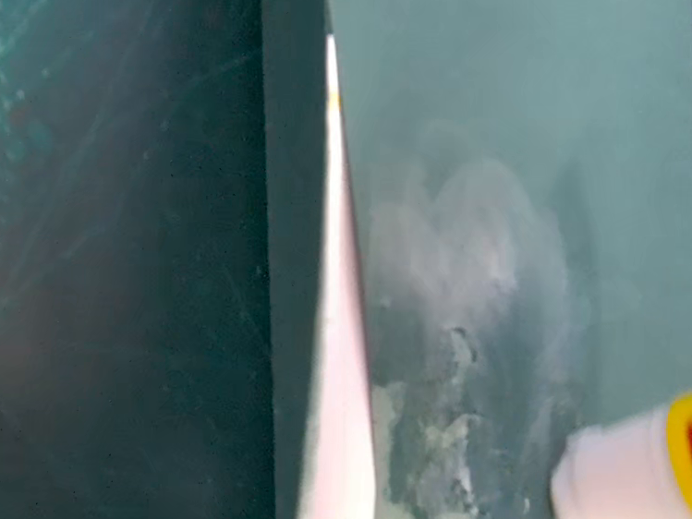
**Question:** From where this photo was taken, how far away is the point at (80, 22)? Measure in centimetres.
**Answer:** It's roughly 9.3 centimetres from the lens.

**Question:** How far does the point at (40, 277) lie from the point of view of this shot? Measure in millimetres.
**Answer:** Somewhere near 82 millimetres.

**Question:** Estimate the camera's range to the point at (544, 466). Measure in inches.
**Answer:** Maybe 4.6 inches.

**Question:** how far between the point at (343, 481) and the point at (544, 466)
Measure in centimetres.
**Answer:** Around 4.5 centimetres.

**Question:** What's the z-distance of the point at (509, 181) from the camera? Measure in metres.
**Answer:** Looks like 0.126 metres.

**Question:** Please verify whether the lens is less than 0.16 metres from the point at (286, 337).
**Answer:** yes

